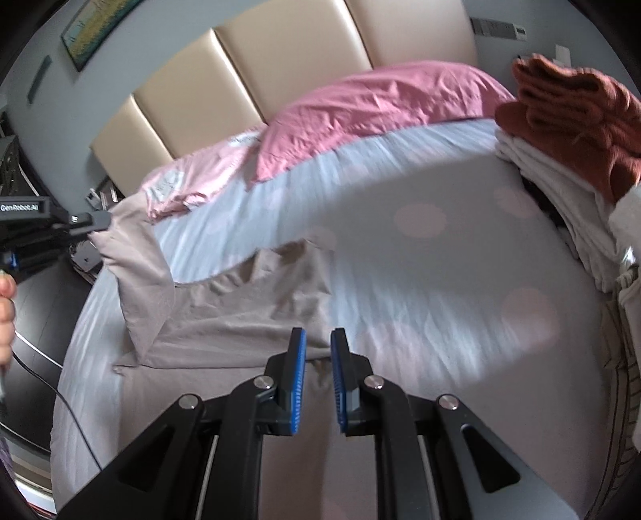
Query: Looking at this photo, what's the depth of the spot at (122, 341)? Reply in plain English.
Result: The spot at (122, 341) appears at a camera distance of 393 mm.
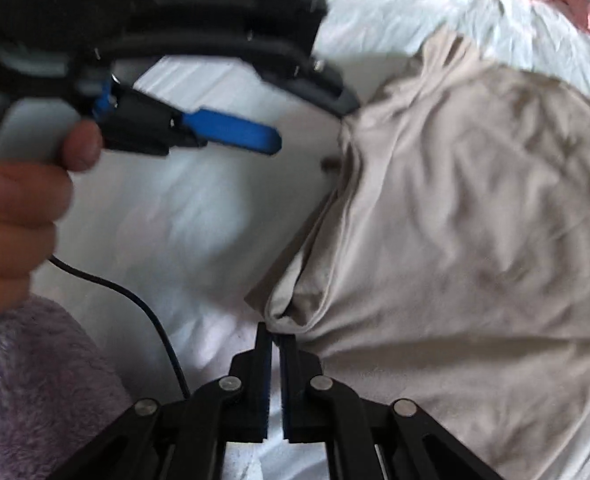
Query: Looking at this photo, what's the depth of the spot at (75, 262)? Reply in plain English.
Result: The spot at (75, 262) appears at a camera distance of 242 mm.
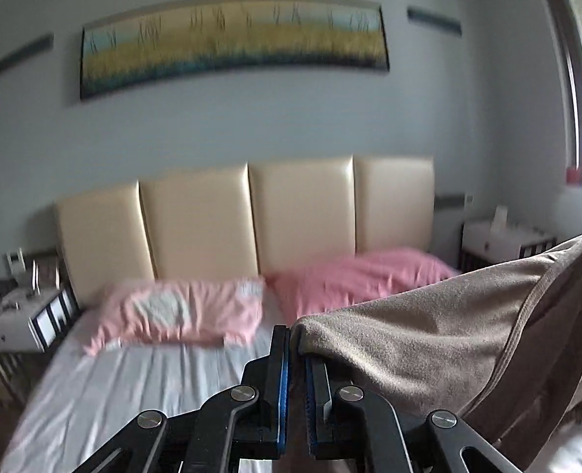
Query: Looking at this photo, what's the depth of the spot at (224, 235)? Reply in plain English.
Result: The spot at (224, 235) appears at a camera distance of 1251 mm.
